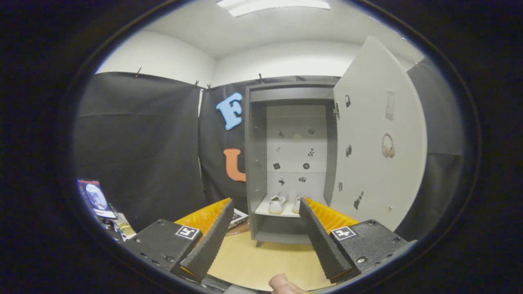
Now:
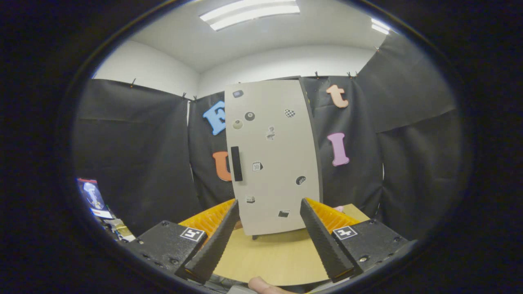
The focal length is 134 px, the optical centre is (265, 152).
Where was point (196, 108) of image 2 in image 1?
[209, 97]
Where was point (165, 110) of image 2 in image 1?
[174, 99]
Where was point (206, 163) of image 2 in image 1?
[216, 160]
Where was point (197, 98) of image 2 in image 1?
[212, 86]
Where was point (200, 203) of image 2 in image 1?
[206, 200]
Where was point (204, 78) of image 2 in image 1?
[220, 64]
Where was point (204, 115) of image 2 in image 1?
[217, 106]
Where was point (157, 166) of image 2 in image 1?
[162, 162]
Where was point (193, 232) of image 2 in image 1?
on the gripper
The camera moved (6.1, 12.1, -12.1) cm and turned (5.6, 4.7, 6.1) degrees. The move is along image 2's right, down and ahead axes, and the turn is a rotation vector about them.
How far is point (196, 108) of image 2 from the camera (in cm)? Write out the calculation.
Same point in image 1: (209, 97)
Lens distortion: too large to triangulate
Depth by eye ≈ 126.8 cm
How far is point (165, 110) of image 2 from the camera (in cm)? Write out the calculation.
Same point in image 1: (174, 99)
Lens distortion: too large to triangulate
Depth by eye ≈ 97.9 cm
